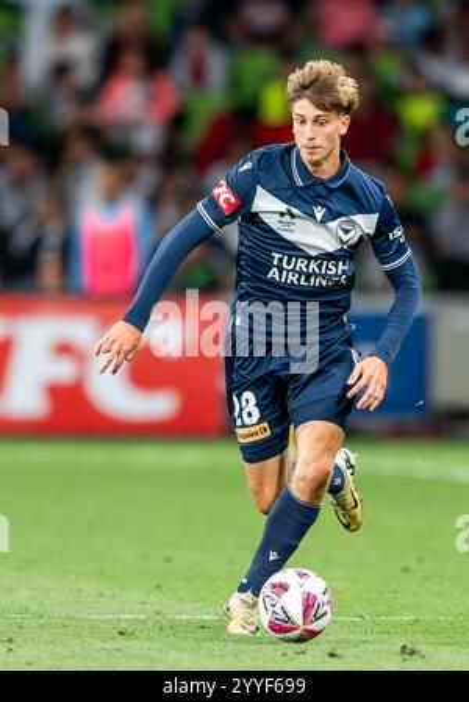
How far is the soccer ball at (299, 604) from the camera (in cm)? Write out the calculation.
Edge pixels: (258, 604), (332, 604)
Real size ≈ 27.7 cm
Apparent size = 332 - 258 = 74 px
Focal length ≈ 1910 px
Distance = focal length · real size / apparent size = 1910 · 27.7 / 74 = 715.0 cm
